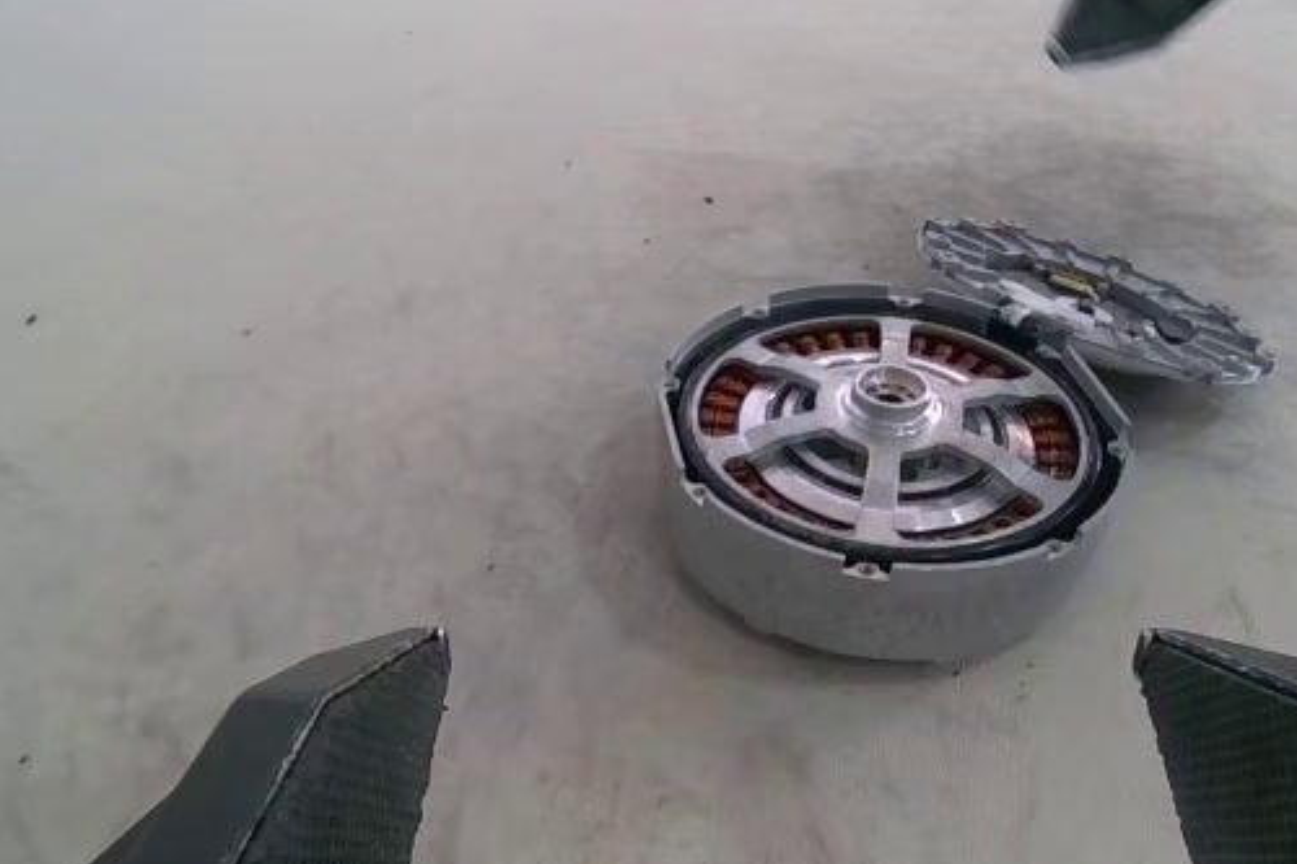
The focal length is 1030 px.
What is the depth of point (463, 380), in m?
0.238
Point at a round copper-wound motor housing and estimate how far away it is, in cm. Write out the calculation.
Location: (901, 465)
Edges: (673, 473), (1121, 473)
Size in pixels = 1121 - 673 = 448 px
True size ≈ 8.6 cm
Depth = focal length × true size / size in pixels = 1030 × 8.6 / 448 = 19.8 cm
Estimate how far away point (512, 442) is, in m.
0.224
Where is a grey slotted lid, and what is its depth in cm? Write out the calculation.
Location: (1132, 323)
Edges: (928, 223), (1254, 382)
Size in pixels = √((1254 - 928)² + (382 - 223)²) = 363 px
True size ≈ 8.6 cm
Depth = focal length × true size / size in pixels = 1030 × 8.6 / 363 = 24.4 cm
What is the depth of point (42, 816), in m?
0.153
